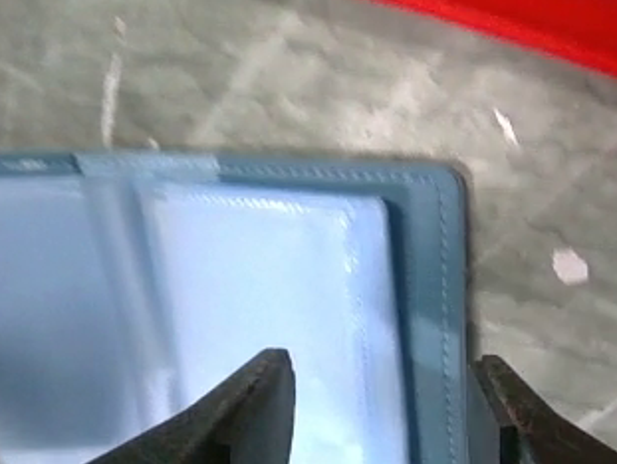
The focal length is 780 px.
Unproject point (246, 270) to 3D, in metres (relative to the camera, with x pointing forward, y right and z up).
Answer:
(0.180, -0.014, -0.009)

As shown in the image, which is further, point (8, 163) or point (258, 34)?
point (8, 163)

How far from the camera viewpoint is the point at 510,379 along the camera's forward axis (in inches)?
4.76

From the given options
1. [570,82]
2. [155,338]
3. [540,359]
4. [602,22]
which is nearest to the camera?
[602,22]

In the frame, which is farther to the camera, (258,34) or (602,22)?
(258,34)

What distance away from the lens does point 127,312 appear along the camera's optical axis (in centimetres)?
20.5

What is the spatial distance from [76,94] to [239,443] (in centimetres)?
13.1

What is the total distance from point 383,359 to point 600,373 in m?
0.046

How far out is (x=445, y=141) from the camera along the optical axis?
0.505 ft

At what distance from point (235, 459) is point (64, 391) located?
0.450 feet

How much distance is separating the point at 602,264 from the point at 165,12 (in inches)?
4.33

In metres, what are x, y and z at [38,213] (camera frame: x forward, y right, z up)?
(0.206, -0.067, 0.004)

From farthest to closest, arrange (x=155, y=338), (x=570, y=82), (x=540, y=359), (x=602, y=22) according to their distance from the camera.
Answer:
(x=155, y=338) → (x=540, y=359) → (x=570, y=82) → (x=602, y=22)

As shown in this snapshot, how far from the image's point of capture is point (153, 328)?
204 millimetres

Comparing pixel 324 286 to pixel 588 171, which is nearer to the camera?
pixel 588 171

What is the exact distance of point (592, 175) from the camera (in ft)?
0.459

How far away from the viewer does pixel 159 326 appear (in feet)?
0.664

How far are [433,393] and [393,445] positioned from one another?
0.017 meters

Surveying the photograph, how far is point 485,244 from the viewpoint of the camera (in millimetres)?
157

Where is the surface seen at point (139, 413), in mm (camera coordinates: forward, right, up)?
(217, -45, -49)

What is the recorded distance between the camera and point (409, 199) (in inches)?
6.29

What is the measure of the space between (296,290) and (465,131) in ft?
0.171

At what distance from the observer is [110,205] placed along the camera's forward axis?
0.648 ft
